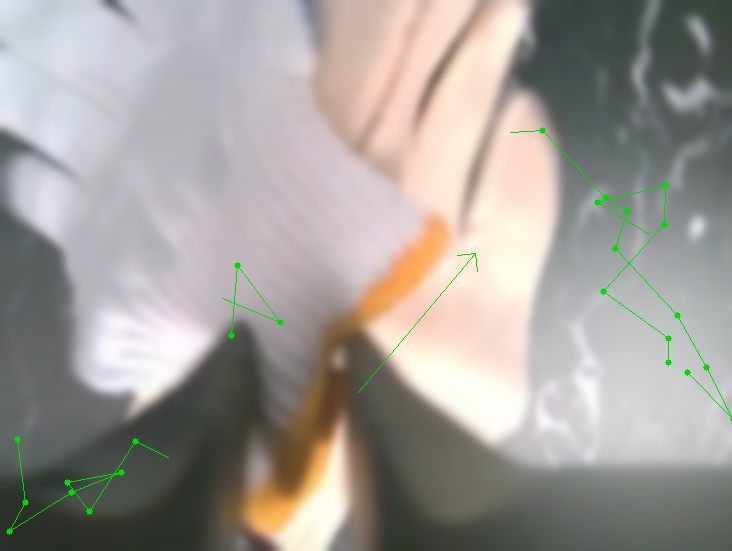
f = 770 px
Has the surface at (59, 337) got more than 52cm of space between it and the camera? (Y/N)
N
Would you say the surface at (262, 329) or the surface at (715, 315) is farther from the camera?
My answer is the surface at (715, 315).
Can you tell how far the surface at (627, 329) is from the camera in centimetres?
30cm, roughly.
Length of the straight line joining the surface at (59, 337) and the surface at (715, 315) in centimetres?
That's roughly 25cm.
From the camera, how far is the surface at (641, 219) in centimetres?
About 29cm from the camera.
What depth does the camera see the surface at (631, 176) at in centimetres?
It's roughly 28cm from the lens.
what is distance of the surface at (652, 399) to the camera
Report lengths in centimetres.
Maybe 31cm.
